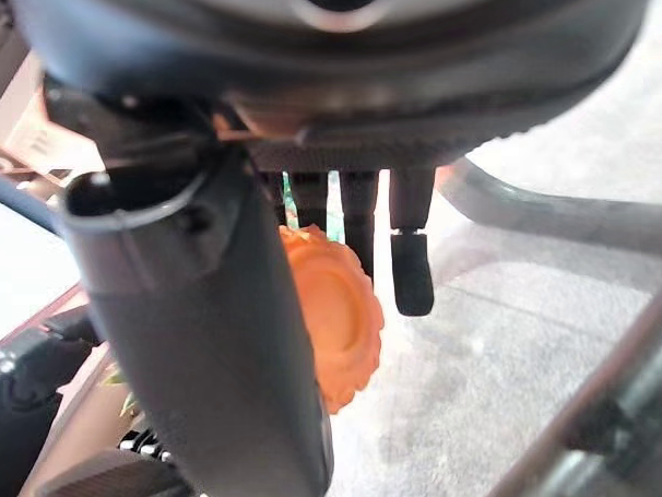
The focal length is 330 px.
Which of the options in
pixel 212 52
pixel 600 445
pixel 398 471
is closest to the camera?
pixel 212 52

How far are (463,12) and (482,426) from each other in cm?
51.7

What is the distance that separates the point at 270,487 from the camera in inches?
2.89

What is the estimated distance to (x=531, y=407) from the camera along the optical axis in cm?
41.2

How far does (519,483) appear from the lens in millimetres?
131

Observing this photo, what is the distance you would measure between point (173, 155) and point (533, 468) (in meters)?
0.168

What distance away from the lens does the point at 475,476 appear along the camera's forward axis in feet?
1.352

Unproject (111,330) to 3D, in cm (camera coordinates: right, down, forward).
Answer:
(-3.6, 1.4, 5.4)

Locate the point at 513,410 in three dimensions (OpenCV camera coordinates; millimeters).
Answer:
(239, 211, 426)

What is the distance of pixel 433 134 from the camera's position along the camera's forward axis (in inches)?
2.25

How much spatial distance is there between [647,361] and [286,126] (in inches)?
6.27

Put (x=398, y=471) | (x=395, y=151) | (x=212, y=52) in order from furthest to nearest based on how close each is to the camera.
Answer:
1. (x=398, y=471)
2. (x=395, y=151)
3. (x=212, y=52)

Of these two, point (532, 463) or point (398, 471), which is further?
point (398, 471)

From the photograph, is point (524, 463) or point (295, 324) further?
point (524, 463)

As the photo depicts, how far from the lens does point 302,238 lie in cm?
11.6

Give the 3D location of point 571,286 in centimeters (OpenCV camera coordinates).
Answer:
(33.1, 5.3, 45.8)

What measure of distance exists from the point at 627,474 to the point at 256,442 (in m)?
0.131

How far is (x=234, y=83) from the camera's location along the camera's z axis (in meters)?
0.047

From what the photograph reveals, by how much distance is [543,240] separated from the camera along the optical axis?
0.517 metres

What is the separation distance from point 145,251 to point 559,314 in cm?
53.4

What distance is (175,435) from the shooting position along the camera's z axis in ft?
0.205

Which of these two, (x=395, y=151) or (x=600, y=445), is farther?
(x=600, y=445)

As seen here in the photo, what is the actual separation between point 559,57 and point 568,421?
0.481ft
